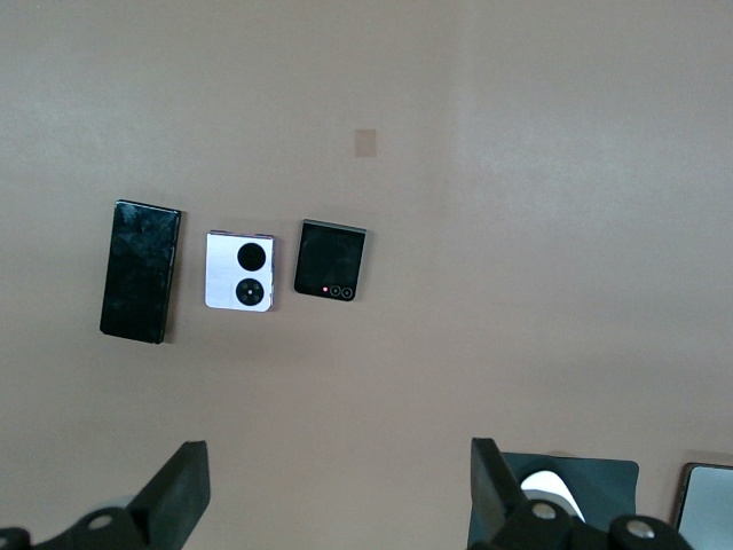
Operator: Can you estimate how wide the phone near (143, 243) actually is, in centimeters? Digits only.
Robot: 7.3
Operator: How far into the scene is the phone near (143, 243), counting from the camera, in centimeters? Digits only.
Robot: 49.4
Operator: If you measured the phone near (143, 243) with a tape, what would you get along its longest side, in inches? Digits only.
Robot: 6.1
